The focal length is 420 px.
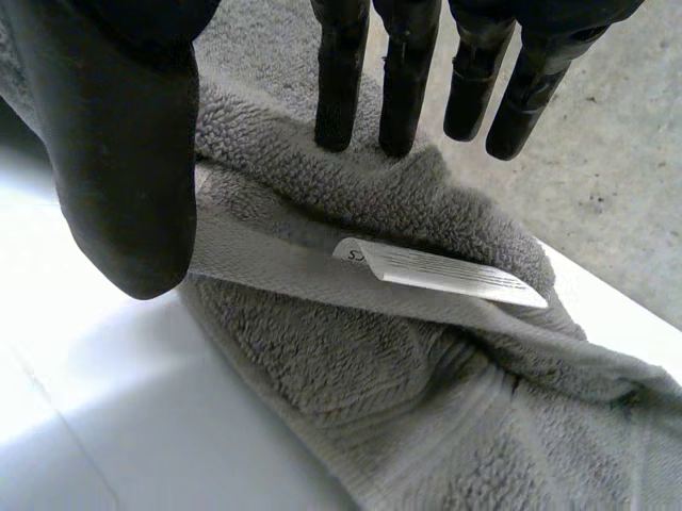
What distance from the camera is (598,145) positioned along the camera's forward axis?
487 mm

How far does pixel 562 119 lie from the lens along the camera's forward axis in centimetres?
50.3

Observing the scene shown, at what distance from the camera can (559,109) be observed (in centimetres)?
50.2

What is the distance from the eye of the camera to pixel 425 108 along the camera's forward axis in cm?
58.7

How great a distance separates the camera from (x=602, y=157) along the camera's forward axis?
0.487 metres

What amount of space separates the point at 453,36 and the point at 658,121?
10.33 inches

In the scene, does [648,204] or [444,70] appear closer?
[648,204]

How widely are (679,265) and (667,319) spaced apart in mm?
64

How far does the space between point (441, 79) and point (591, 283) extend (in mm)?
324

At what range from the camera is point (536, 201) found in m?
0.532

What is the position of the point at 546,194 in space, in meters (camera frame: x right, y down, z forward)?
(0.263, -0.073, 0.526)

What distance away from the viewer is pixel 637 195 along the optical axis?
47.5 centimetres

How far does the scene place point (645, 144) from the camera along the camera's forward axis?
0.464m

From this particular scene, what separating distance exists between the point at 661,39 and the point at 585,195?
0.175 metres

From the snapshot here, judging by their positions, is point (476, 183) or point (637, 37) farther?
point (476, 183)

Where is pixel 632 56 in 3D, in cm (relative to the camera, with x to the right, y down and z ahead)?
(32.5, -21.5, 45.8)

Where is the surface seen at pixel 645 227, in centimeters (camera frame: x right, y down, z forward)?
(35.2, -2.9, 47.6)

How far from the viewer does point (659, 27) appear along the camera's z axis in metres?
0.443

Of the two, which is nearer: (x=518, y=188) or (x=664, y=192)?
(x=664, y=192)

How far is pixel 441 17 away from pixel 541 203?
281mm

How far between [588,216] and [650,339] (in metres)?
0.165
